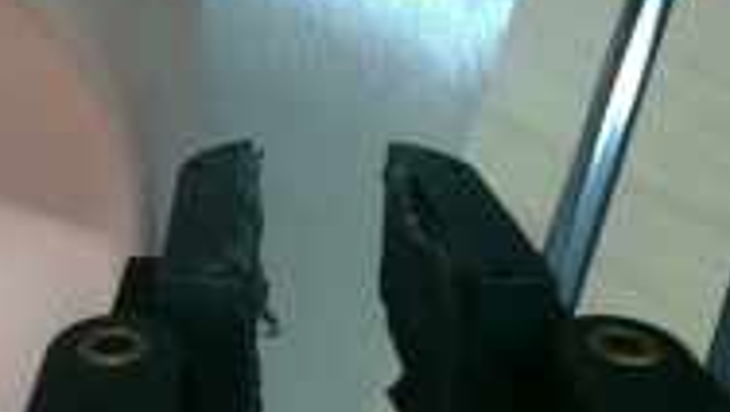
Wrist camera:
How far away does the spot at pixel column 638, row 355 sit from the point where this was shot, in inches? Along the camera's viewing axis, the spot at pixel column 638, row 355 is 3.0 inches out.
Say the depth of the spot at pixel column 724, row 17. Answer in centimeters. From where the picture was taken, the spot at pixel column 724, row 17 is about 43.3 centimeters away.
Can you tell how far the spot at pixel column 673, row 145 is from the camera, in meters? From the viewpoint of this photo, the spot at pixel column 673, row 145 is 0.422 meters away.
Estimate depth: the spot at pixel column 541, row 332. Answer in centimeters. The camera sees the spot at pixel column 541, row 332 at a depth of 7.9 centimeters.
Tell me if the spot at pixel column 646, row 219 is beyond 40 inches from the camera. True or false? false
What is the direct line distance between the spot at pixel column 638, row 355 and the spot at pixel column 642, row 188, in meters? The Euclidean distance from the spot at pixel column 638, row 355 to the spot at pixel column 642, row 188 measures 0.357 meters.
